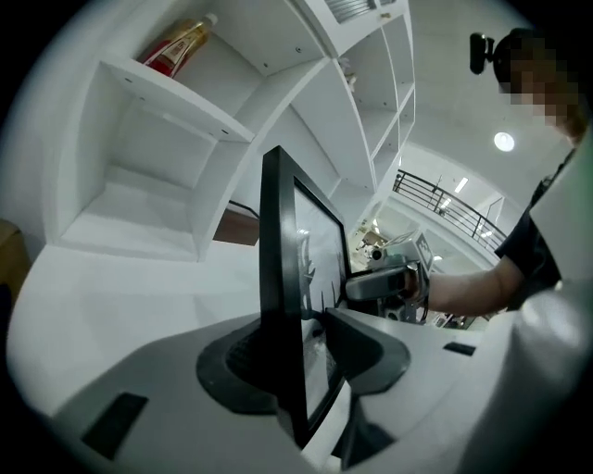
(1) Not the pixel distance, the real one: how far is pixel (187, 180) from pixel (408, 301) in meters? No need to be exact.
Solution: About 0.58 metres.
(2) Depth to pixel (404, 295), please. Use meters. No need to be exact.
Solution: About 0.17 metres.
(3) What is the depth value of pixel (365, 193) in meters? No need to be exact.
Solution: About 0.76 metres.
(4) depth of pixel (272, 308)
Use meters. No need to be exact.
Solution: About 0.07 metres.
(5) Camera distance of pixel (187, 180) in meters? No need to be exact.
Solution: About 0.33 metres.
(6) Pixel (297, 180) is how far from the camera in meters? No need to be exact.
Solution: About 0.11 metres.
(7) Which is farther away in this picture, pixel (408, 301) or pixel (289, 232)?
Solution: Pixel (408, 301).
